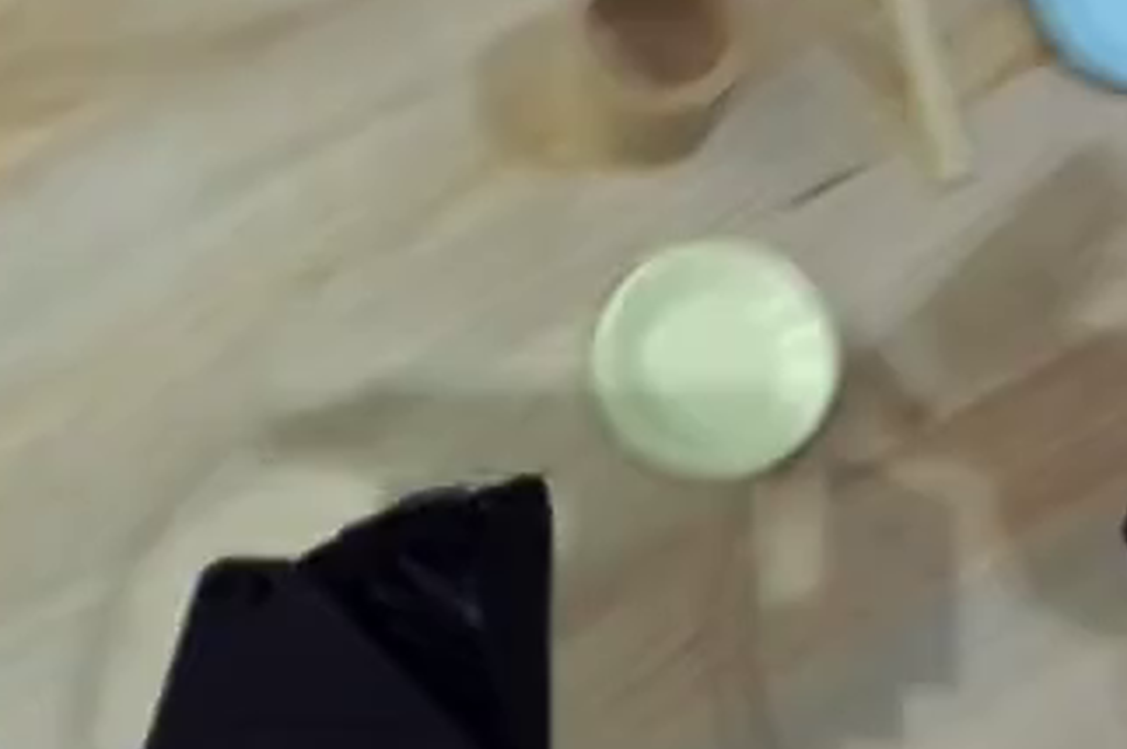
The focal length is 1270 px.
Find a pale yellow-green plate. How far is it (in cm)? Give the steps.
Pixel: (719, 341)
Endpoints: (593, 360), (838, 360)
Span in pixels = 838 − 593 = 245 px
Physical span ≈ 8.1 cm
Distance = focal length × physical span / span in pixels = 1270 × 8.1 / 245 = 42.0 cm
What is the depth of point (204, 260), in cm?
42.5
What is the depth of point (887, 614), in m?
0.425
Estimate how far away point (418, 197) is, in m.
0.431
